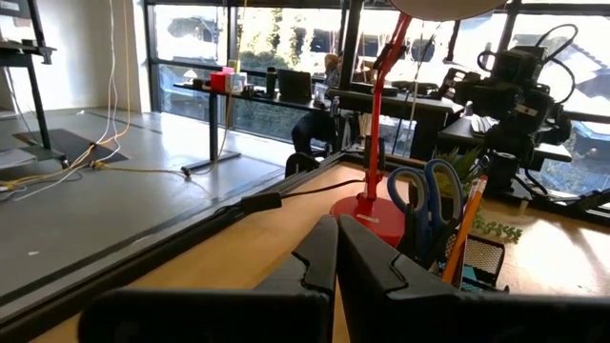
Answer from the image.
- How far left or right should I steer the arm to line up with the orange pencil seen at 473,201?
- That's 14.4 cm to the right.
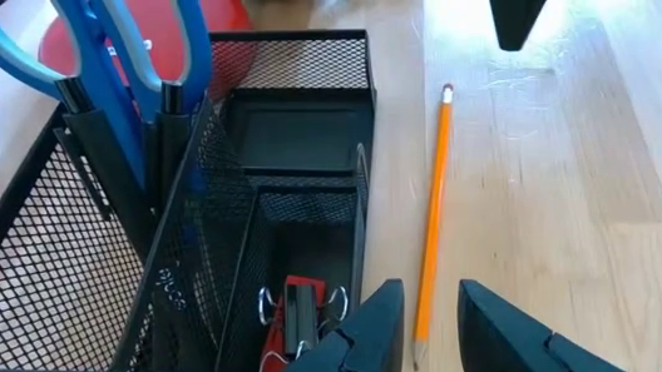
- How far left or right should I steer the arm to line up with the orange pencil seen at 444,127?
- That's 2.4 cm to the right.
